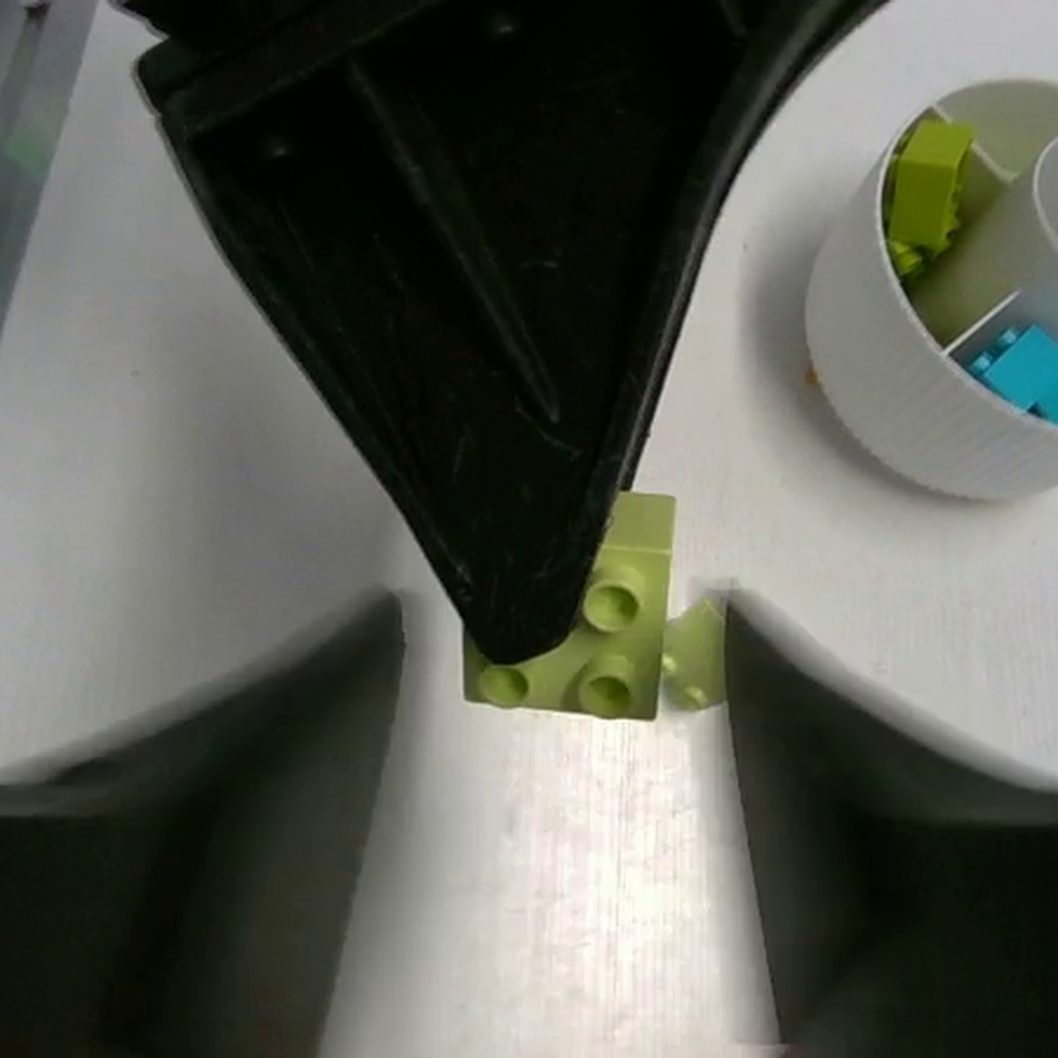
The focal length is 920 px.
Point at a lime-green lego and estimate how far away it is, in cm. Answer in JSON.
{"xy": [929, 165], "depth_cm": 32.1}
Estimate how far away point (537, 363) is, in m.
0.120
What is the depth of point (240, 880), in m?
0.083
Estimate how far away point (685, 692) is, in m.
0.331
